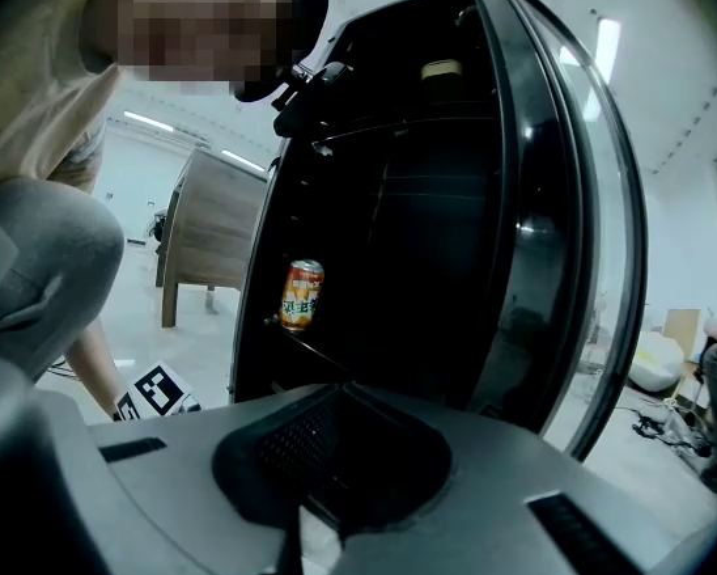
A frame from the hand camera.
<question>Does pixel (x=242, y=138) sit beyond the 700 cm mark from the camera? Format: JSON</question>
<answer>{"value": false}</answer>
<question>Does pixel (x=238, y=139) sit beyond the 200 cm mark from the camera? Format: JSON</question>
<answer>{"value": true}</answer>
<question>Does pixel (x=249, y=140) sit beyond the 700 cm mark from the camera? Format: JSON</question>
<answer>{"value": false}</answer>
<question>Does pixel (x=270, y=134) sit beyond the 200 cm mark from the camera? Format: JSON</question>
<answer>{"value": true}</answer>
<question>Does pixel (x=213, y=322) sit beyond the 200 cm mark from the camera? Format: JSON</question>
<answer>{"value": false}</answer>
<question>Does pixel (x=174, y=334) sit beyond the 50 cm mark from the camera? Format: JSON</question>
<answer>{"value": true}</answer>
